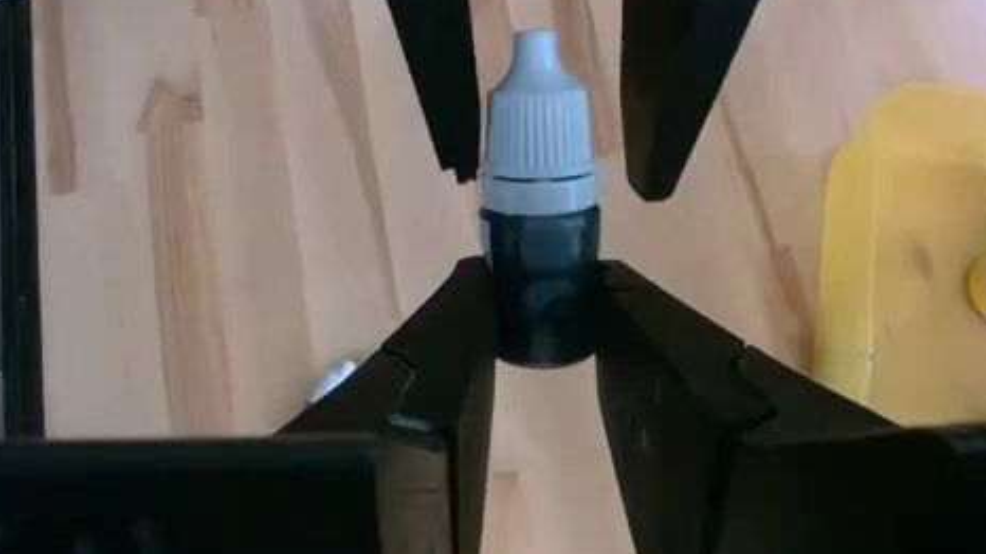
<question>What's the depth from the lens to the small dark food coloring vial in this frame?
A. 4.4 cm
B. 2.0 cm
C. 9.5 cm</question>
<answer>C.</answer>
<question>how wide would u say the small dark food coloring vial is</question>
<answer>1.6 cm.</answer>
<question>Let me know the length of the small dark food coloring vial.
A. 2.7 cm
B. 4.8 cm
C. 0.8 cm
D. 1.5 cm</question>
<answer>B.</answer>
